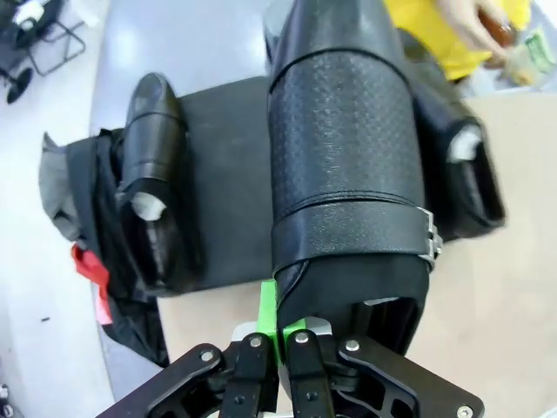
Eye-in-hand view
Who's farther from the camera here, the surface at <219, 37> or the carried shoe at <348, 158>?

the surface at <219, 37>

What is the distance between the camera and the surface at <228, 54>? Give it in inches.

about 62.6 in

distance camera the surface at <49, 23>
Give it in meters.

about 1.432 m

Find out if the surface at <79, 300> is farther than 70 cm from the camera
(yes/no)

yes

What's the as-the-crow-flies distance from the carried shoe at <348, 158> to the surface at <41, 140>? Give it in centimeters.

about 230.4 cm

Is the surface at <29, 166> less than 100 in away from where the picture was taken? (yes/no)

yes

